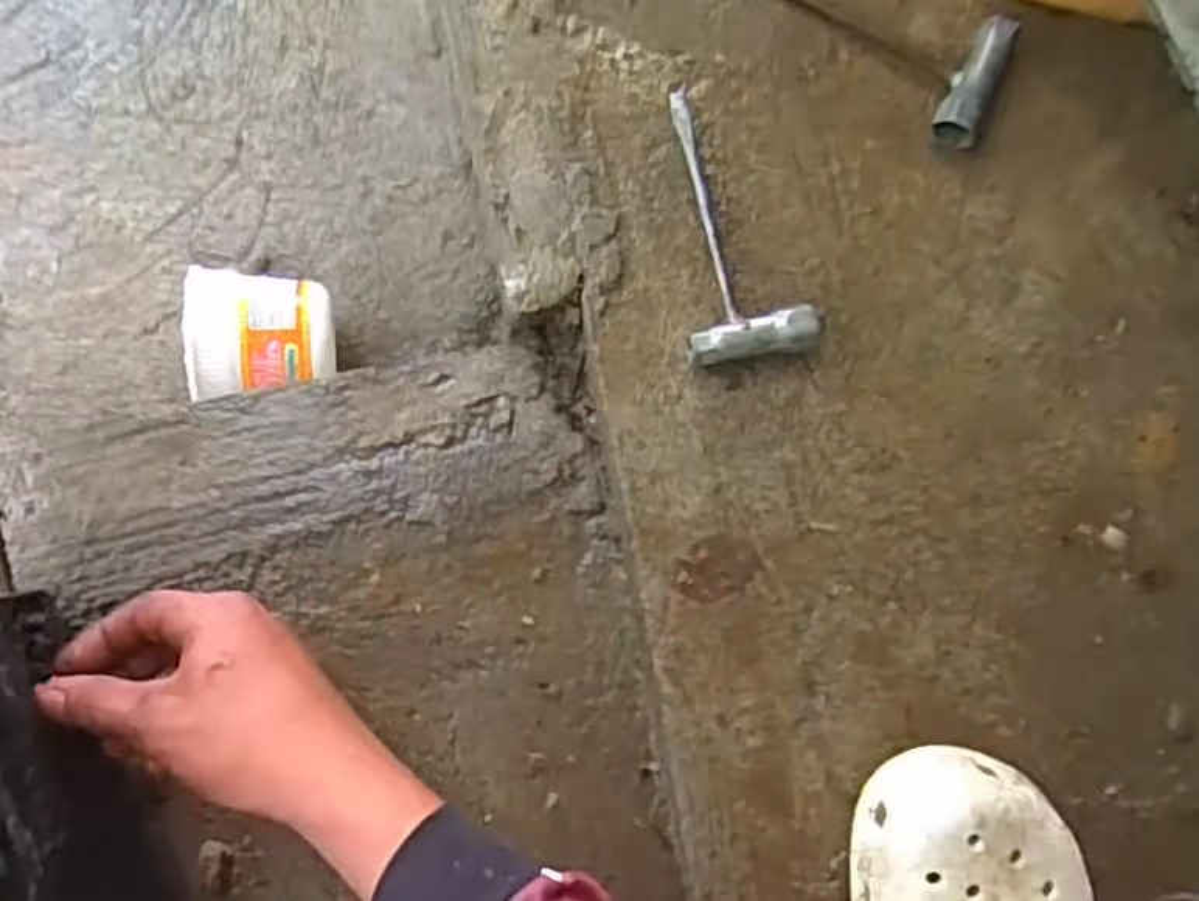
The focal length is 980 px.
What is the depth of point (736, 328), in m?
0.48
